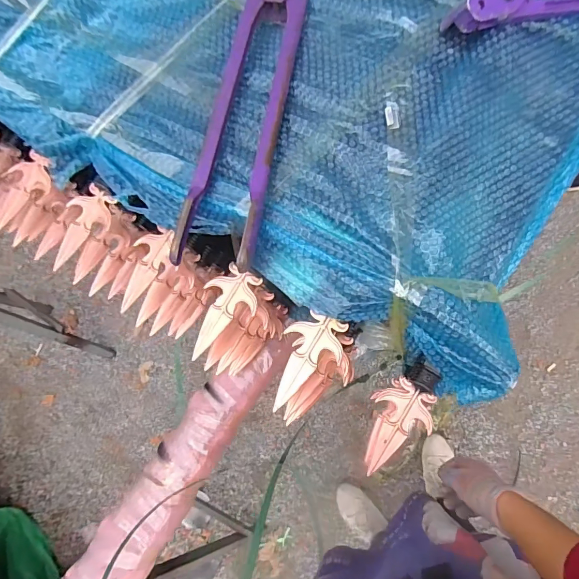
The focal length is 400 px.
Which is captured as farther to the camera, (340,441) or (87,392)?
(87,392)

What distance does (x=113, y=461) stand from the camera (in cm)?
134.1

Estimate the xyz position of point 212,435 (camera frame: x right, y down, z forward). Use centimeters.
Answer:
(-13.4, 26.3, 70.7)

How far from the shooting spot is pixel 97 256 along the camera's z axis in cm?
70.5

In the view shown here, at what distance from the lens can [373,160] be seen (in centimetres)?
55.1

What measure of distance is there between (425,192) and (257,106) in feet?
0.914

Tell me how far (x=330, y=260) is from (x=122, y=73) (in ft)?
1.561

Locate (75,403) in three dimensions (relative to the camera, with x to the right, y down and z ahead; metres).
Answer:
(-0.729, 0.399, 1.427)

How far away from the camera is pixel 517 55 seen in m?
0.555

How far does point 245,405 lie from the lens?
71.9cm

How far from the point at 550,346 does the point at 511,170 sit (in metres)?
0.864

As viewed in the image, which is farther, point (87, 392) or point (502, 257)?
point (87, 392)

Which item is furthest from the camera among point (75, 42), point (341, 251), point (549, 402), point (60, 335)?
point (60, 335)

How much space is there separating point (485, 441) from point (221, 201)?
3.483 ft

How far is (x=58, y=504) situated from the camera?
4.374 feet

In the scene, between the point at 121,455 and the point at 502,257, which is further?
the point at 121,455

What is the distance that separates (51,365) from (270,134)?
134.0 cm

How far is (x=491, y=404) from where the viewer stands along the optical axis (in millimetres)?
1146

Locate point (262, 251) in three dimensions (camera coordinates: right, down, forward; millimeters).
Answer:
(-34, -48, 547)

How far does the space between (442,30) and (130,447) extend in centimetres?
139.3

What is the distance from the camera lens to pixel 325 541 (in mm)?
1134

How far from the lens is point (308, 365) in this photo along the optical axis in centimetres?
50.8

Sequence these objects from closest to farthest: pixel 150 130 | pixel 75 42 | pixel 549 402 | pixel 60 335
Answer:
1. pixel 150 130
2. pixel 75 42
3. pixel 549 402
4. pixel 60 335
